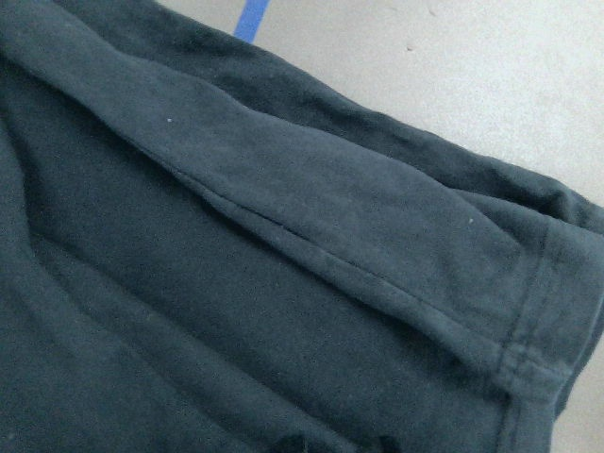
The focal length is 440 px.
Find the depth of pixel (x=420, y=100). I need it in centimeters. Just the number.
19
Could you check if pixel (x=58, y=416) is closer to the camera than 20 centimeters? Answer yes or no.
Yes
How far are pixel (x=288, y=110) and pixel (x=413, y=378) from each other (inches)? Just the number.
5
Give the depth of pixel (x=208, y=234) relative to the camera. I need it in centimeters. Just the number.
17
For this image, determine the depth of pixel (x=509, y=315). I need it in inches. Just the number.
6
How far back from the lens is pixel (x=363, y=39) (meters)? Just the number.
0.20
